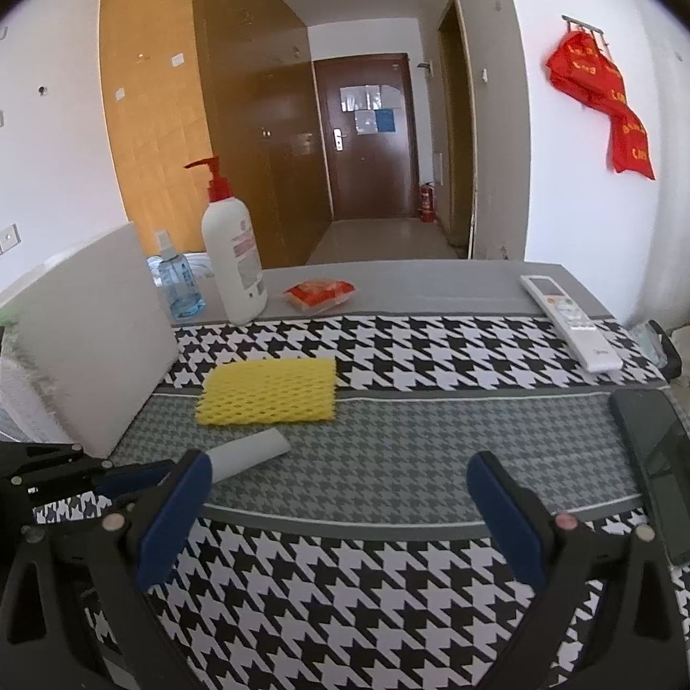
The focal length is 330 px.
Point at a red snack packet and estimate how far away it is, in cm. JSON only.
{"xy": [312, 295], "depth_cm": 36.1}
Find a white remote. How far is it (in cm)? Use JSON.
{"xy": [581, 334], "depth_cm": 25.5}
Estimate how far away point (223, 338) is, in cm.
35.6
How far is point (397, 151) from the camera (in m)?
3.001
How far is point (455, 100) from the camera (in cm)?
175.3
